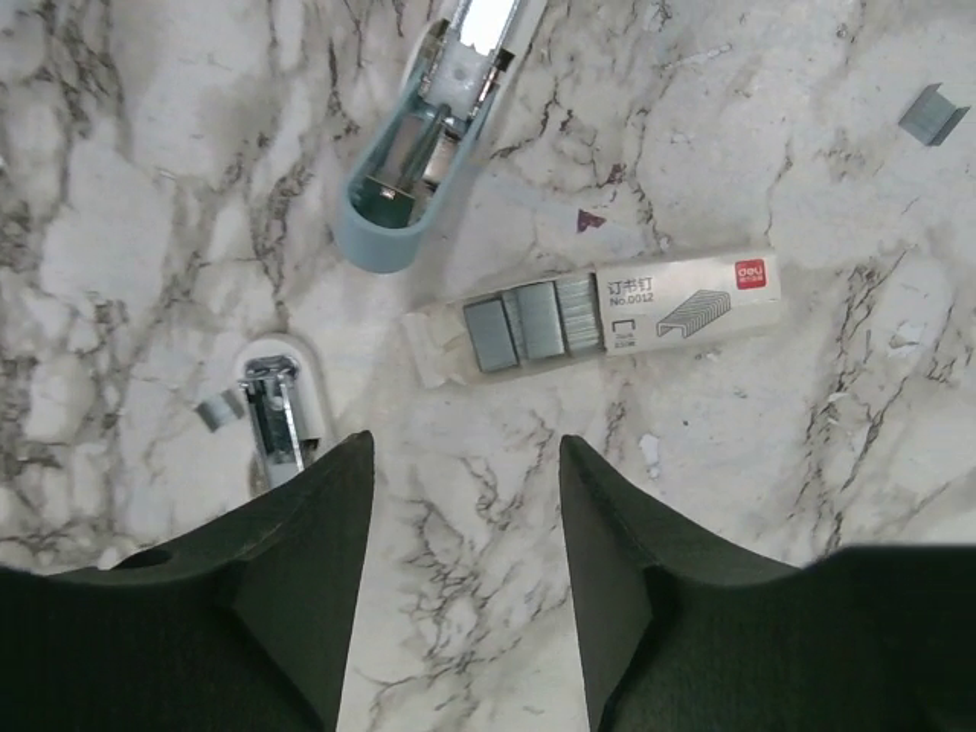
Q1. How wide does the hand have to open to take the white oblong staple box near (x=543, y=324) in cm? Round it. Just the number.
A1. 3

Q2. Please give distance of the stapler near (x=465, y=57) from the white oblong staple box near (x=543, y=324). Answer in cm. Round it. Just the number.
A2. 8

Q3. quick check: the white oblong staple box near (x=543, y=324) or the stapler near (x=465, y=57) closer to cam?
A3. stapler

Q4. The length of the white oblong staple box near (x=543, y=324) is what in cm? Round it. Just the number.
A4. 12

